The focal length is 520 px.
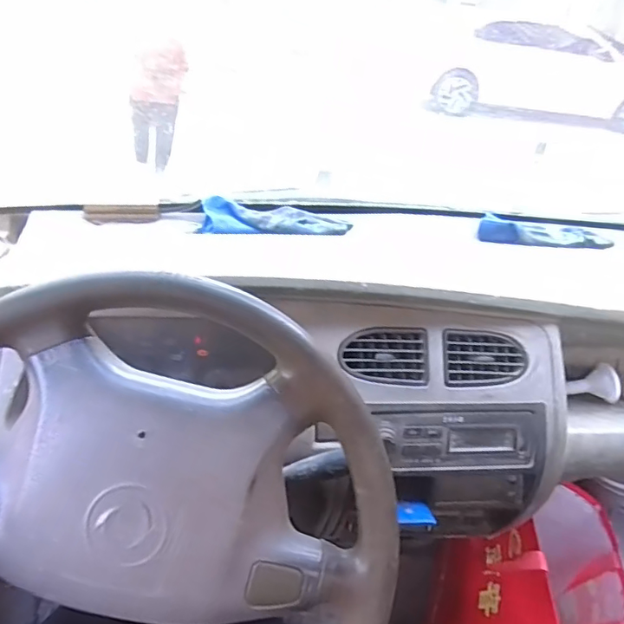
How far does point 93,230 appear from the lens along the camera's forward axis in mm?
690

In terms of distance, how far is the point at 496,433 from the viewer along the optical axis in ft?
1.779

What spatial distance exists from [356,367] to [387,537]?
0.685ft

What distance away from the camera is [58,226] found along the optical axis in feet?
2.196

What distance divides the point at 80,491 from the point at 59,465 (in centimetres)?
2.2

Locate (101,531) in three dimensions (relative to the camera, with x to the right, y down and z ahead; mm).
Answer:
(-135, 141, 333)

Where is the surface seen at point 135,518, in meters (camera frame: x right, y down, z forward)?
(-0.114, 0.134, 0.335)

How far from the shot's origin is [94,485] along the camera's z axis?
337 mm

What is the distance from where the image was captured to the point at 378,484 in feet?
1.159

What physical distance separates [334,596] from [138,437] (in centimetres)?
16.9

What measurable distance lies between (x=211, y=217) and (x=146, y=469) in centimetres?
43.5

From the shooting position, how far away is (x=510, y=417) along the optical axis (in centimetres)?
54.6

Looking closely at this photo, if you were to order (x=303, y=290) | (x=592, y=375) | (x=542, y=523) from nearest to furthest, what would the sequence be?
(x=303, y=290) < (x=592, y=375) < (x=542, y=523)

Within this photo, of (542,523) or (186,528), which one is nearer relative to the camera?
(186,528)

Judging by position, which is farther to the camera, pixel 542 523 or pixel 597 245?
pixel 542 523

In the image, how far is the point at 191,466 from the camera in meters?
0.343

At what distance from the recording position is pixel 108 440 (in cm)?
33.9

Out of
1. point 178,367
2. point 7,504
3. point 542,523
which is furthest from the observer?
point 542,523

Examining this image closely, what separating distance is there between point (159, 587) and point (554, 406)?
1.404 feet

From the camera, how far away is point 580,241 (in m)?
0.743

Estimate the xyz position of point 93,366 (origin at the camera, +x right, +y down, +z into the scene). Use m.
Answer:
(-0.146, 0.036, 0.345)

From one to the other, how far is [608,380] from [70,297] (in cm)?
64.9

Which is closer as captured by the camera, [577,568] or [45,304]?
[45,304]
